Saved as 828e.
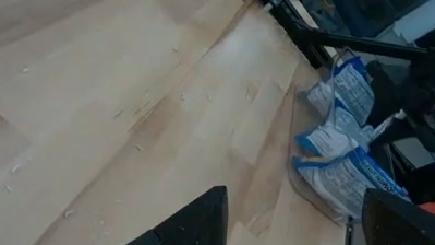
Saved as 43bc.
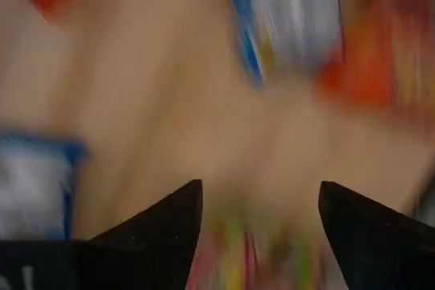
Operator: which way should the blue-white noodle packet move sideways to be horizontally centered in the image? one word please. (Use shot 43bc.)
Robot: Right
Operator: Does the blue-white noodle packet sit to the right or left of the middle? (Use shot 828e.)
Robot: Right
